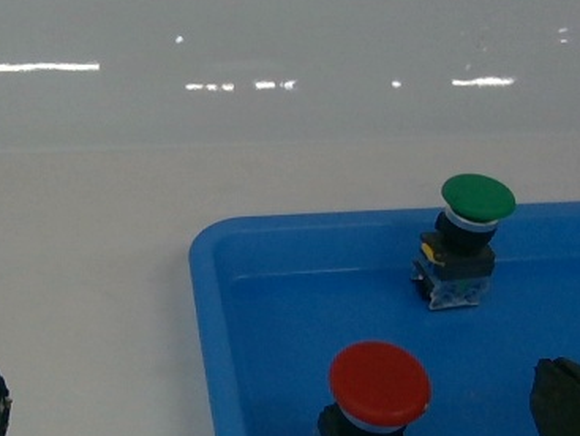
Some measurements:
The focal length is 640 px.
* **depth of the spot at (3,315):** 345 millimeters
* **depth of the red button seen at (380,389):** 239 millimeters
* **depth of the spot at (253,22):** 507 millimeters
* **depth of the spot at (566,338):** 382 millimeters
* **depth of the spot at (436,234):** 372 millimeters
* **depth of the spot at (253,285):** 383 millimeters
